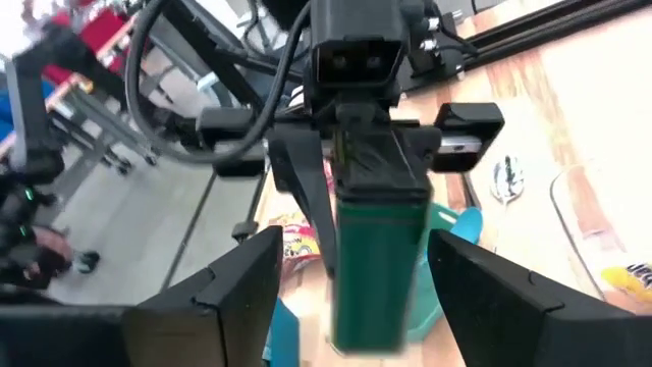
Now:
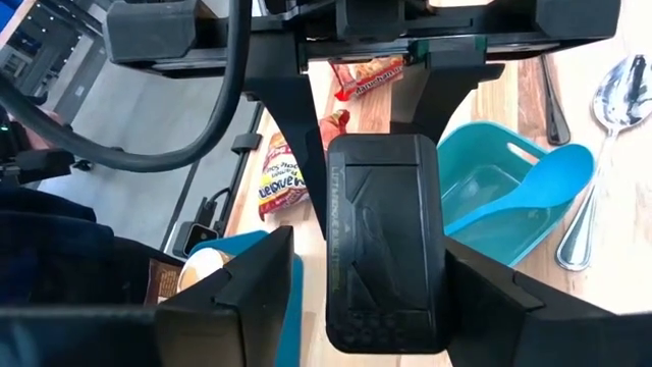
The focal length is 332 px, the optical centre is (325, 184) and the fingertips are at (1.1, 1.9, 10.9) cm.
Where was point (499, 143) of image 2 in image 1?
[434, 213]
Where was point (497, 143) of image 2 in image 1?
[433, 213]
